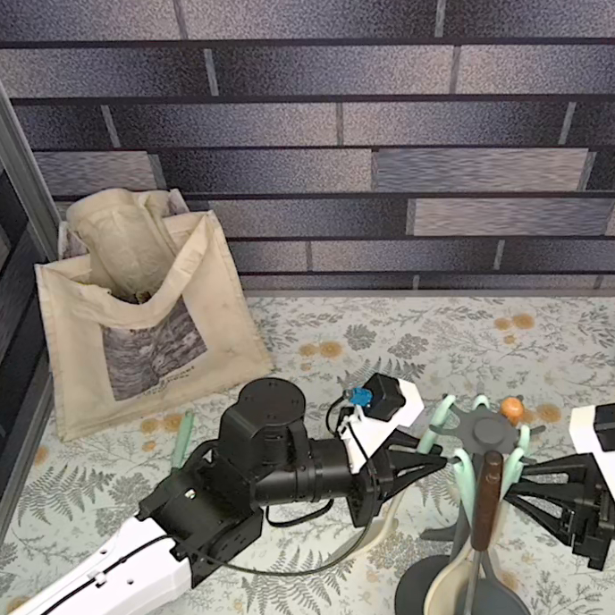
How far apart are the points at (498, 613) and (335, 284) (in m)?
0.734
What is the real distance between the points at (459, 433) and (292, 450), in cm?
14.5
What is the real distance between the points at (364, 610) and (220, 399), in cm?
41.8
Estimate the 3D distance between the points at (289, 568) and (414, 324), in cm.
49.9
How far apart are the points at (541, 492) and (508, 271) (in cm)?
72.5
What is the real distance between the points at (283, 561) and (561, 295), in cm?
72.3
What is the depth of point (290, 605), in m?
0.870
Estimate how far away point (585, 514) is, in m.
0.566
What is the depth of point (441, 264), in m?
1.230
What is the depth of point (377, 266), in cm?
123.6
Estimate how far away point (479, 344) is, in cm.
116.5
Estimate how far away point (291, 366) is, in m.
1.132
